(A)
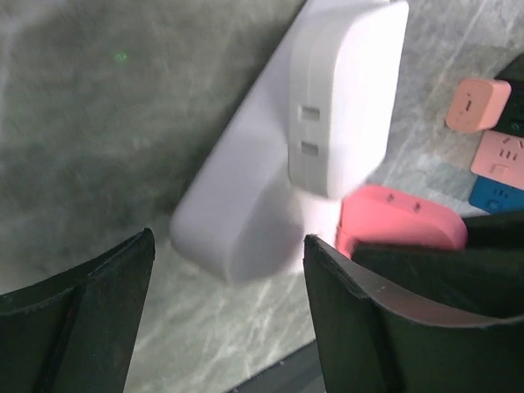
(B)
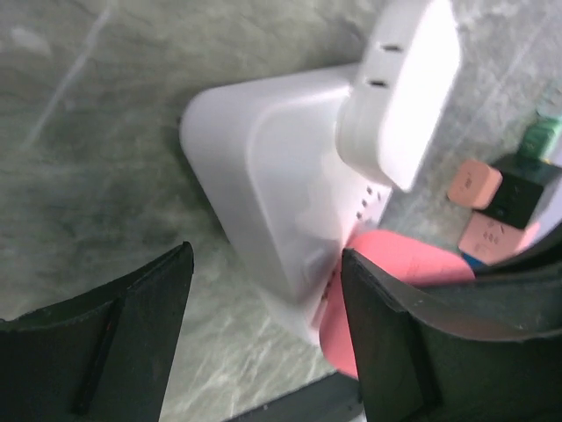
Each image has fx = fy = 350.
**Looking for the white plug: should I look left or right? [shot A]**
Right

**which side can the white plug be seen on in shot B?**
Right

